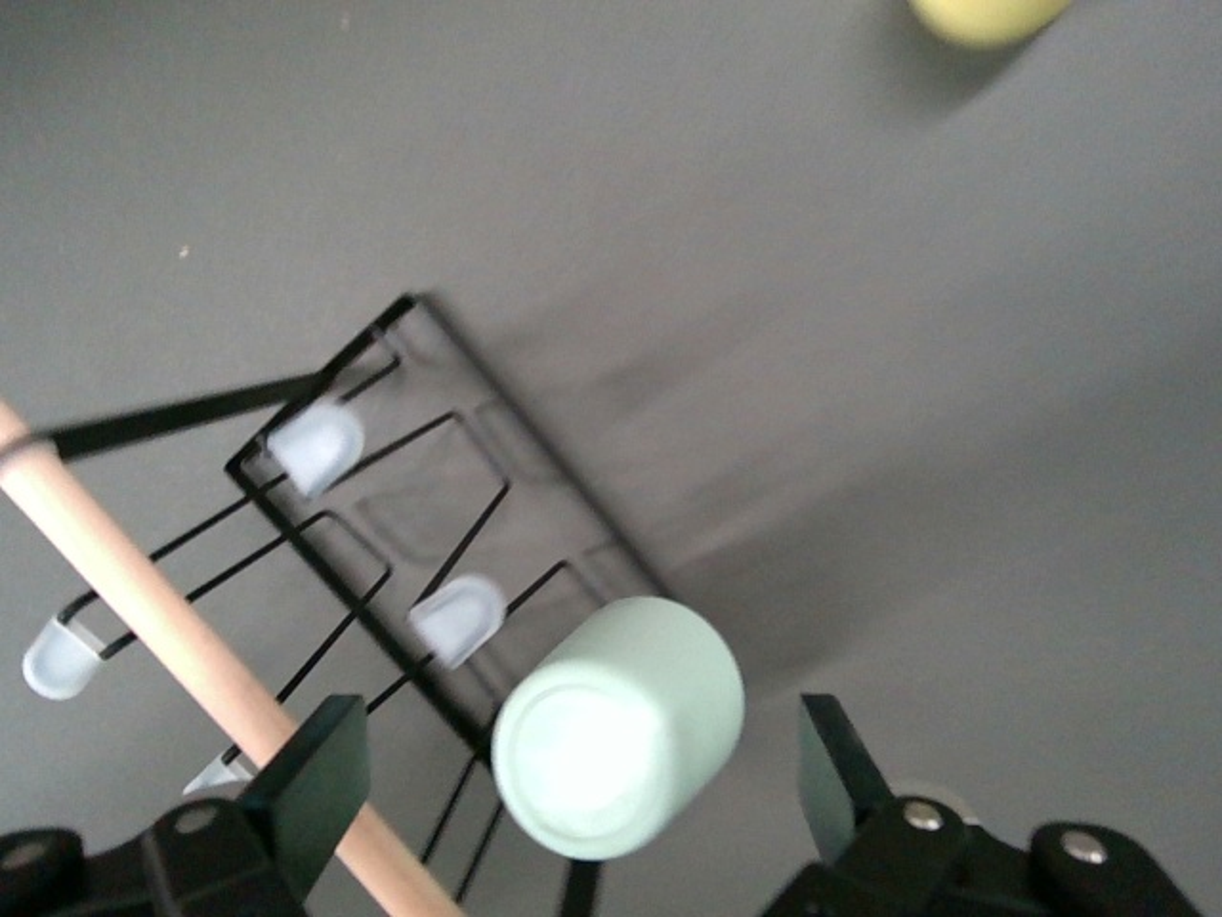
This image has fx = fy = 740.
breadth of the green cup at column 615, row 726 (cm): 6.3
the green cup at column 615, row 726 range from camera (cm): 21.2
